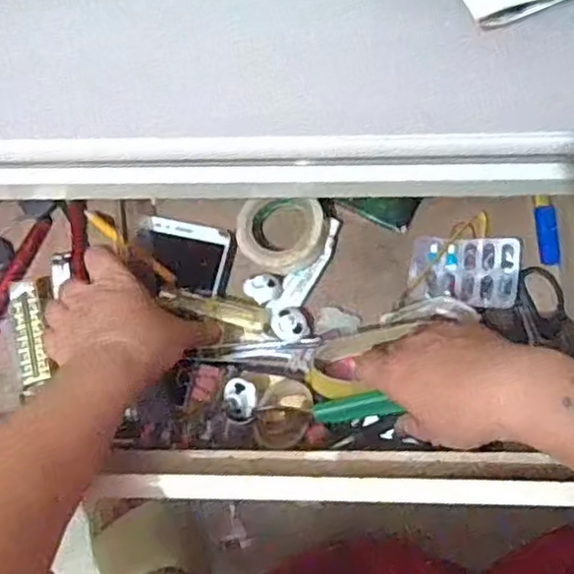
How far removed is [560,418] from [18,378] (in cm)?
38.7

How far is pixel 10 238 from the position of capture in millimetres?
545

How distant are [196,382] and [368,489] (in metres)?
0.157

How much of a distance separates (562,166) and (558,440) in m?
0.151

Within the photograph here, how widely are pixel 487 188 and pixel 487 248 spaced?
10.1cm

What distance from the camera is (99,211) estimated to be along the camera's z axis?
547 mm

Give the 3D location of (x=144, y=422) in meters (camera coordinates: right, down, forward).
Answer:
(-0.093, 0.089, 0.456)

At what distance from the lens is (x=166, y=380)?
477 mm

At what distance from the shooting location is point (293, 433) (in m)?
0.465

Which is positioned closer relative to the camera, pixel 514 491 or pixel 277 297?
pixel 514 491

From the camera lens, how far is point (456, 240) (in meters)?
0.504

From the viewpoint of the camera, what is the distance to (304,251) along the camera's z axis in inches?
19.38

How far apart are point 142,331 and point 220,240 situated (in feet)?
0.425

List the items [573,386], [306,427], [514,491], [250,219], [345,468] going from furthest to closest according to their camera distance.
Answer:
[250,219] > [306,427] > [345,468] > [514,491] > [573,386]

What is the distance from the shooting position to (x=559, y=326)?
0.486 metres

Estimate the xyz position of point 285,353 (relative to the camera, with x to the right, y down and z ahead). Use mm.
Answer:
(0, 49, 503)

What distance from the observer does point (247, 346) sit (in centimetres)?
50.4

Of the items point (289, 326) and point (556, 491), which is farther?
point (289, 326)

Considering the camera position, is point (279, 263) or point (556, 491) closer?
point (556, 491)

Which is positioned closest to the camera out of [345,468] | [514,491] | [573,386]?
[573,386]

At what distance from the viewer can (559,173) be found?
0.371 meters

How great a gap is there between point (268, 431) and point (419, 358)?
0.415 ft

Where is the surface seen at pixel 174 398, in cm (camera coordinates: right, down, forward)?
(-7.7, 7.7, 47.5)
